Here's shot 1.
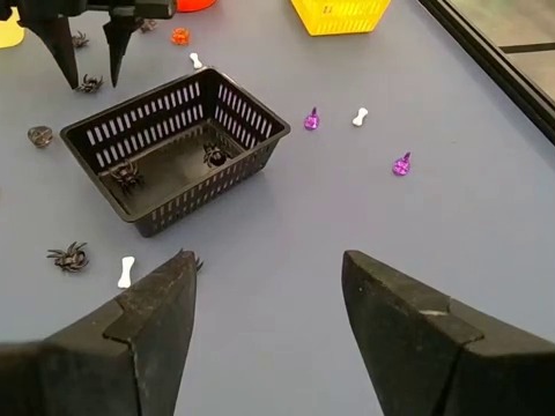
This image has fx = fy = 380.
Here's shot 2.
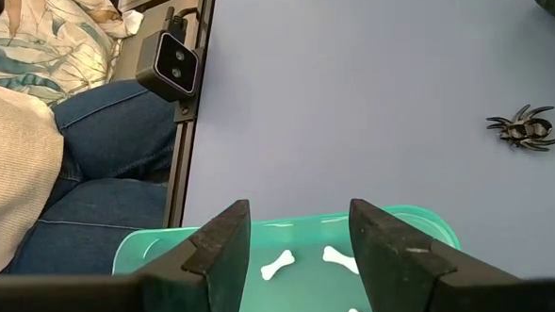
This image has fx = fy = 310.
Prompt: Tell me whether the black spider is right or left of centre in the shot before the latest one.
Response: left

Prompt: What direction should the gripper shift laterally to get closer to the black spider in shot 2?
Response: right

